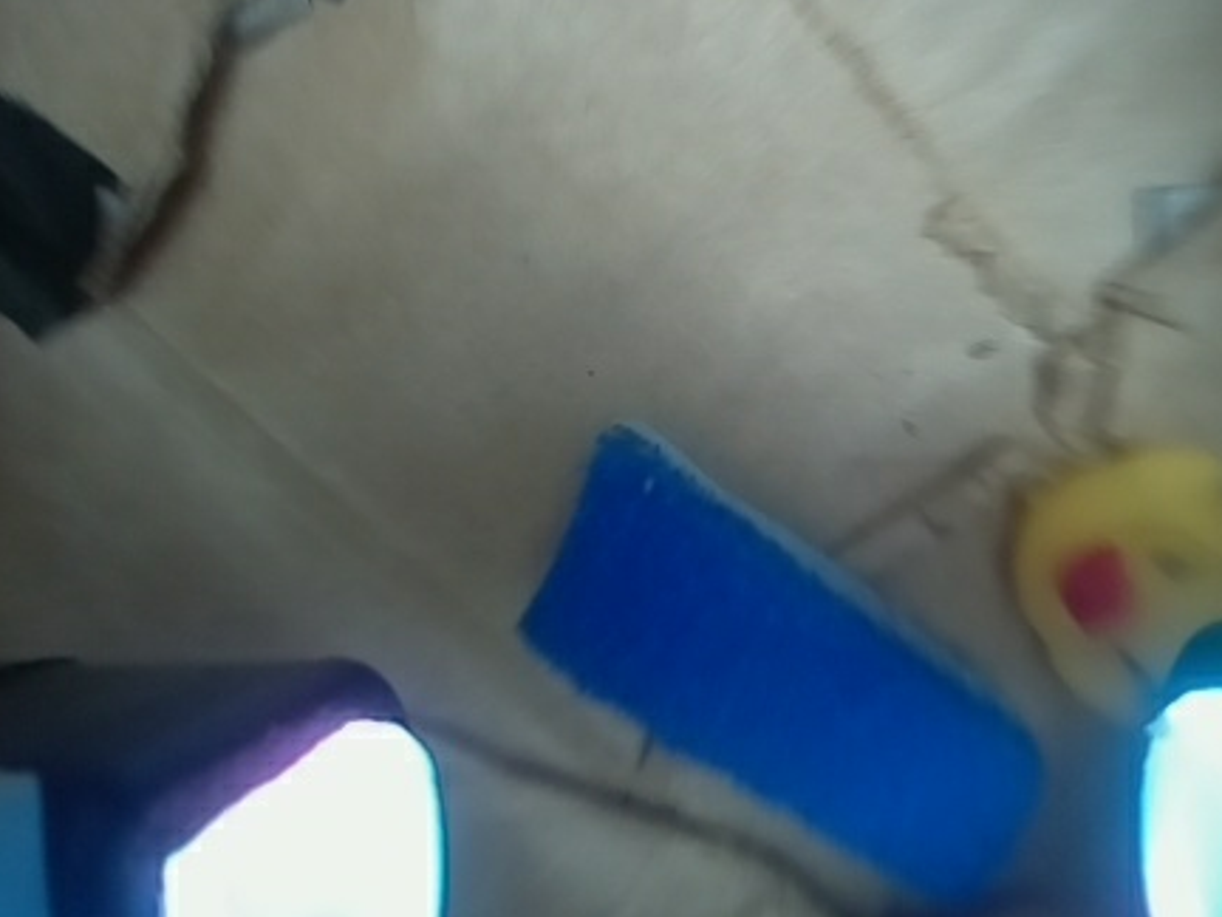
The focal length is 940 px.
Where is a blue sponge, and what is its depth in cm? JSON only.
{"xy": [685, 609], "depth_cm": 11.1}
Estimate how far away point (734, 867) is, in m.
0.135
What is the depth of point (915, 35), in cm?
12.2
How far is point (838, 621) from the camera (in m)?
0.113
